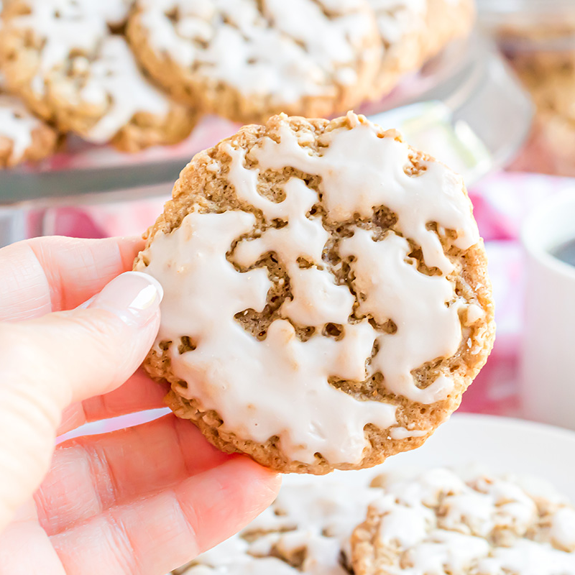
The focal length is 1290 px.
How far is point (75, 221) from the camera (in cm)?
37.0
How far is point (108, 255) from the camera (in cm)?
31.2
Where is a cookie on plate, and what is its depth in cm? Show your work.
Location: (318, 295)
Edge pixels: (297, 119), (339, 468)
Size in pixels = sqrt((339 - 297)^2 + (468 - 119)^2) = 352 px
Physical size: about 7.7 cm
Distance from the camera = focal length * physical size / size in pixels = 1290 * 7.7 / 352 = 28.2 cm
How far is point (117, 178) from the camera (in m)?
0.366
